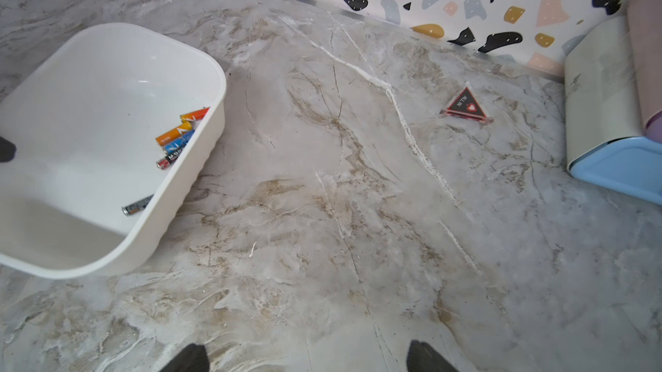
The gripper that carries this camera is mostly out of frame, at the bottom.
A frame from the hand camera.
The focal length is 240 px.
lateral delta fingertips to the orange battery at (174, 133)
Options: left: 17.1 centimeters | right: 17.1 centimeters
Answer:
left: 17.1 centimeters
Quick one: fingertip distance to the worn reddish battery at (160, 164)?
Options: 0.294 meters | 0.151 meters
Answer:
0.294 meters
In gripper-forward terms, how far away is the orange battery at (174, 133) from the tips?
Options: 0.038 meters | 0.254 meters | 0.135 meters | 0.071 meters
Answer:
0.254 meters
